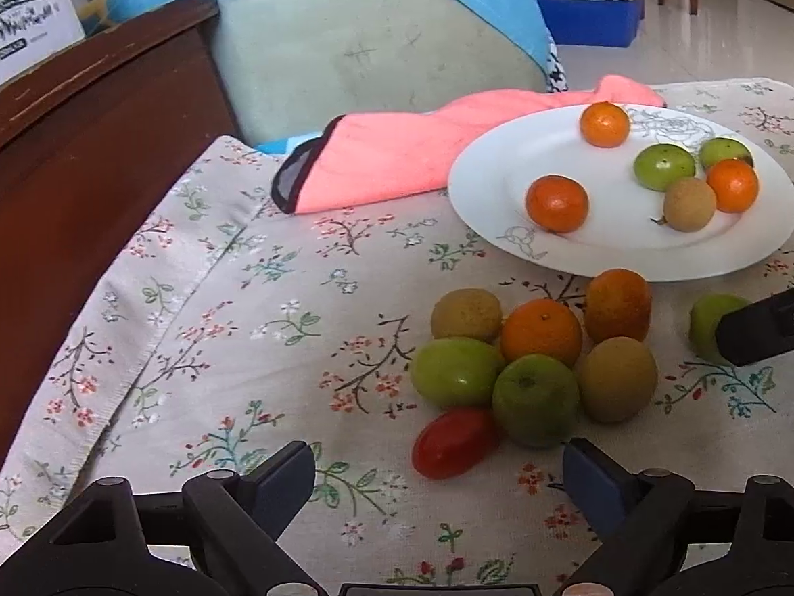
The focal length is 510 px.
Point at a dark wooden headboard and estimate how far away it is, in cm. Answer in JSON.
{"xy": [36, 164], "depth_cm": 21.5}
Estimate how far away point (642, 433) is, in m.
0.167
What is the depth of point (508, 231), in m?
0.242
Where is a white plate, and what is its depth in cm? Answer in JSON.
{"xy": [759, 239], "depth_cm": 20.8}
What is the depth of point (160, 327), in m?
0.273
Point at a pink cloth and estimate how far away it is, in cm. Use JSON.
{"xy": [414, 151], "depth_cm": 32.2}
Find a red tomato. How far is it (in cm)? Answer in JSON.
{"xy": [455, 452], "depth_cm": 16.3}
